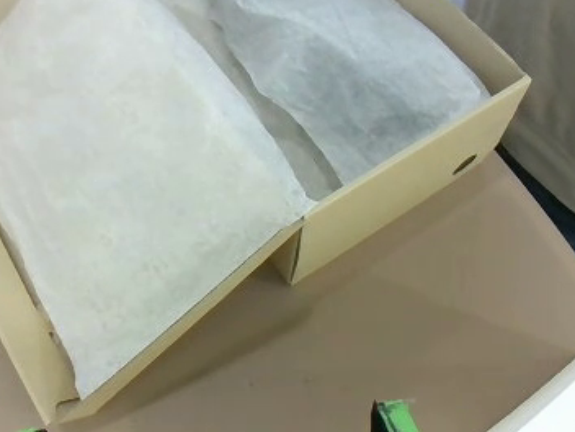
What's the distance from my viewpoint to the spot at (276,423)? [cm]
40.3 cm.
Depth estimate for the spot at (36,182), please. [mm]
434 mm.
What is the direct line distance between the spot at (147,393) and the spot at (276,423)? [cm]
9.6 cm.
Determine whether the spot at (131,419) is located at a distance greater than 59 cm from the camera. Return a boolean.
False
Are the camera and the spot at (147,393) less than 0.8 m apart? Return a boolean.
True
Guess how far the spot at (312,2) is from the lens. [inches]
18.2 in.
